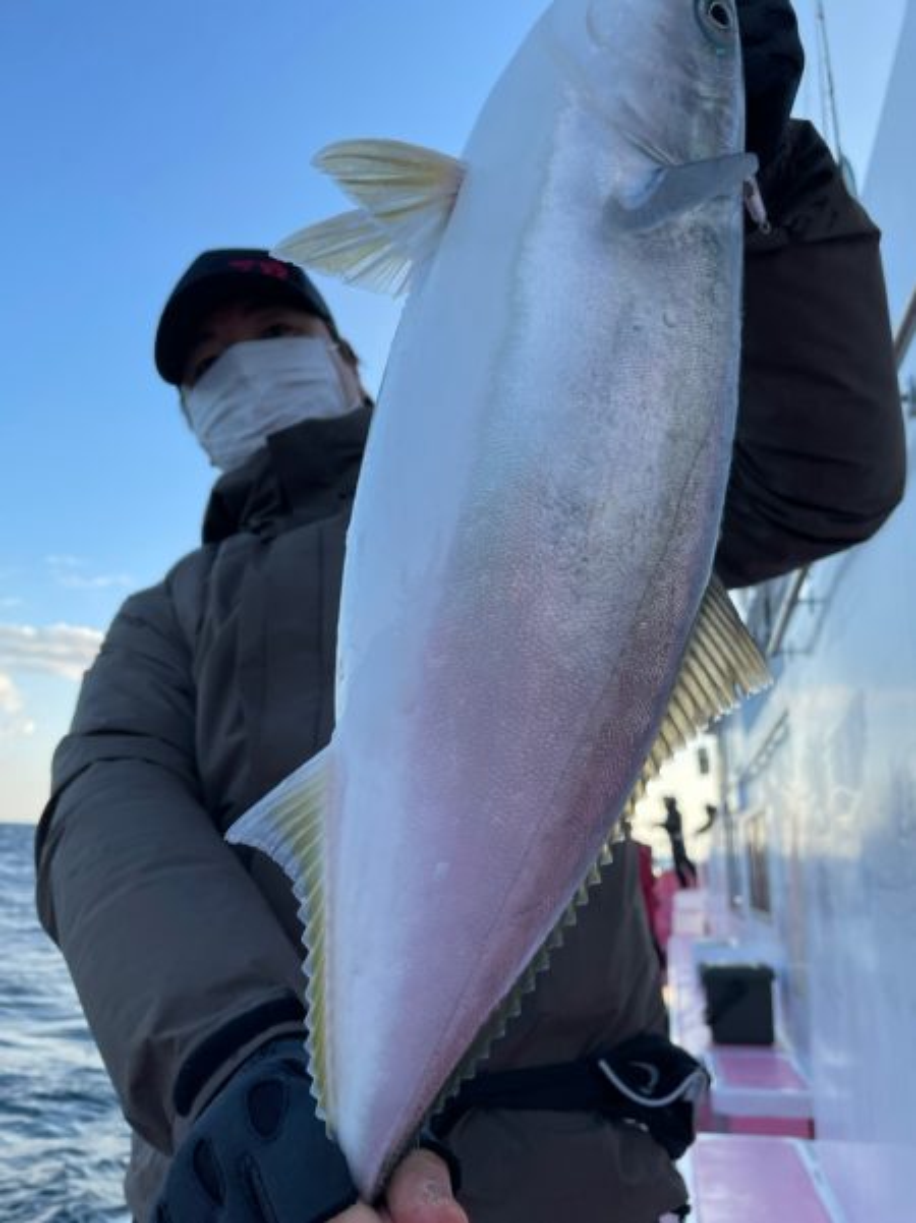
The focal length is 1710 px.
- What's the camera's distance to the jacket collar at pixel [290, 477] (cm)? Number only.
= 159
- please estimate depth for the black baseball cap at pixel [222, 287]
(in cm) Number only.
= 162
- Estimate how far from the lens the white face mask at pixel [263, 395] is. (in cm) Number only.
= 164
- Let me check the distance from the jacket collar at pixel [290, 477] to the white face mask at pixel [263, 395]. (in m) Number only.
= 0.10
